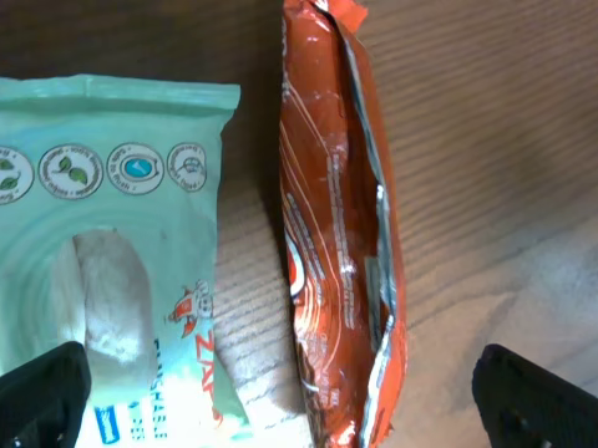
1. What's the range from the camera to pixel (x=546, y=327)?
21.0 cm
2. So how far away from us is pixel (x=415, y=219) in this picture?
17.2 cm
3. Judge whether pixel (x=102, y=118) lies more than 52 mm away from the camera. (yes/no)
yes
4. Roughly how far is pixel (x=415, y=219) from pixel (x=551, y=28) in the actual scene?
11.2 cm
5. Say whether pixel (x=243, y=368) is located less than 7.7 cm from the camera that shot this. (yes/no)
no
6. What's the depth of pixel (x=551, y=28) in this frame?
18.9 cm
